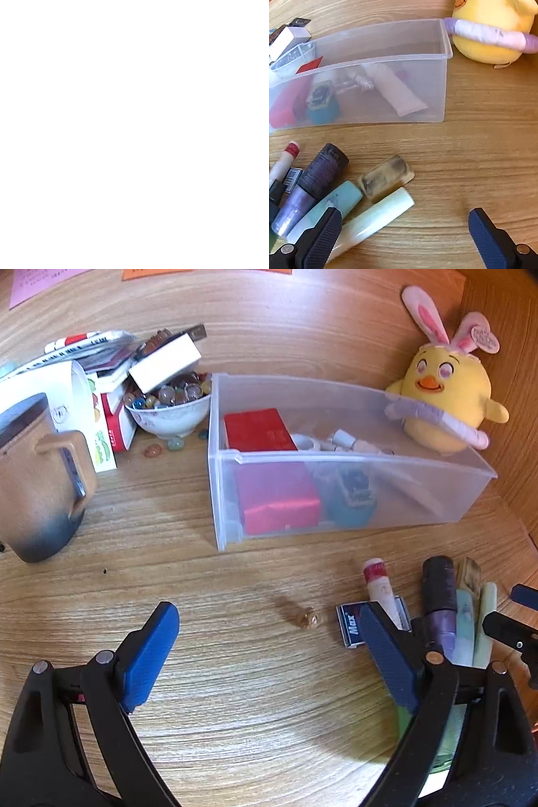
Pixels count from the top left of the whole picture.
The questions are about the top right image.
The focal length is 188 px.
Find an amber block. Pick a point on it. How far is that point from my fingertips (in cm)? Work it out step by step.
Where the fingertips would meet: pixel (405, 213), depth ≈ 12.9 cm
Amber block: pixel (386, 178), depth ≈ 13.9 cm
Forward = object depth − fingertip depth = 13.9 − 12.9 = 1.0 cm
Right of the fingertips ≈ -1.4 cm
Down from the fingertips ≈ -2.5 cm
Total distance = √(forward² + right² + down²) = √(1.0² + (-1.4)² + (-2.5)²) = 3.0 cm
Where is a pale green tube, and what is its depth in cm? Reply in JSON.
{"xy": [374, 222], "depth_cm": 11.8}
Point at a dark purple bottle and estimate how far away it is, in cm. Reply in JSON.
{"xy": [317, 182], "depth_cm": 13.3}
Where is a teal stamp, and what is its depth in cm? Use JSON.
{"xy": [323, 104], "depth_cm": 17.5}
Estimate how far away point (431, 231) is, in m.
0.12
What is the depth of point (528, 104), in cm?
18.2
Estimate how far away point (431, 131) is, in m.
0.18
